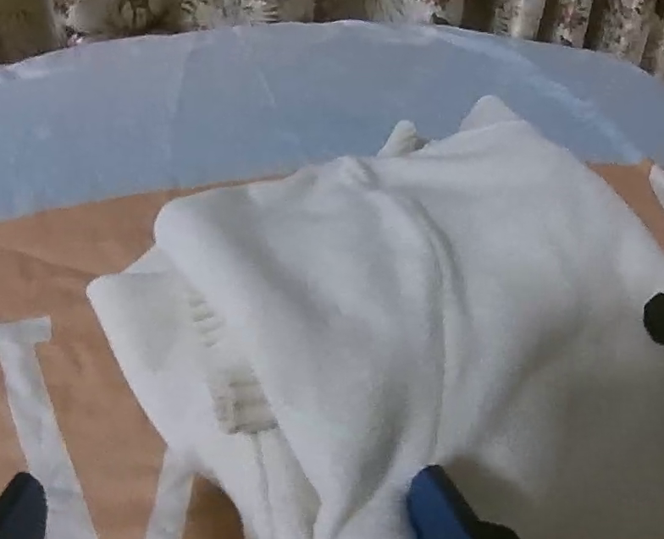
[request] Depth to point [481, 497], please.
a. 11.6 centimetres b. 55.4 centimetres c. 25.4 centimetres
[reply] a
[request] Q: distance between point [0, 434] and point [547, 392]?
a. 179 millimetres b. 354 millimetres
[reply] a
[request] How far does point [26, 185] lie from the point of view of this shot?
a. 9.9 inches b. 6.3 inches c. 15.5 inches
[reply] a
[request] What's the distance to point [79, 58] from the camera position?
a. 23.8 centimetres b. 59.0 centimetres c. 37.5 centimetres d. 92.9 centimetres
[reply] c
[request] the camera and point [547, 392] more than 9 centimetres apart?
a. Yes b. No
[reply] a
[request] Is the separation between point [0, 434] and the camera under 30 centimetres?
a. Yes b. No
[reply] a
